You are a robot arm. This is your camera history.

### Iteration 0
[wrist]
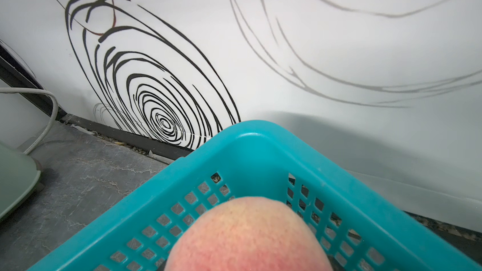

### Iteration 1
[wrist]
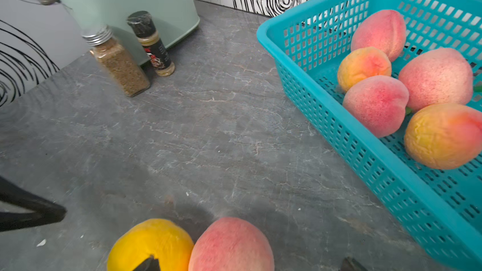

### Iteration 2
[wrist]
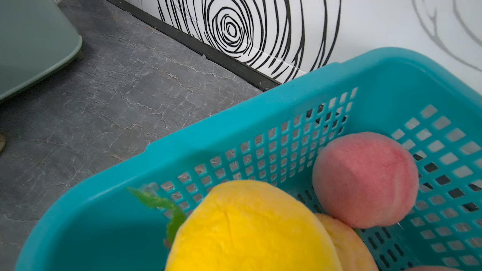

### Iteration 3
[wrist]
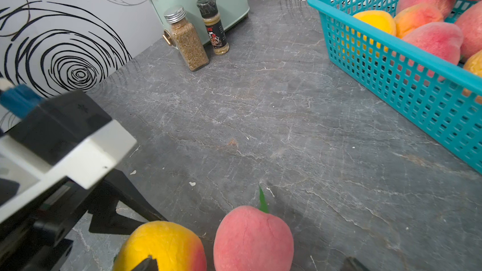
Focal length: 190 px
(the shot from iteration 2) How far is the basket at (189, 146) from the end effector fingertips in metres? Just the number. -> 0.059
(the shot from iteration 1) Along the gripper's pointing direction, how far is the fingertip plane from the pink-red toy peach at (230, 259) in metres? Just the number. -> 0.035
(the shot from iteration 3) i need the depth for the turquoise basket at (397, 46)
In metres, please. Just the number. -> 0.193
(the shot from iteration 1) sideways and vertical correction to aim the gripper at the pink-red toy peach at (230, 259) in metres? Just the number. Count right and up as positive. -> (-0.016, -0.065)
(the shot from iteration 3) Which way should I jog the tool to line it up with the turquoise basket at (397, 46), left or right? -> right
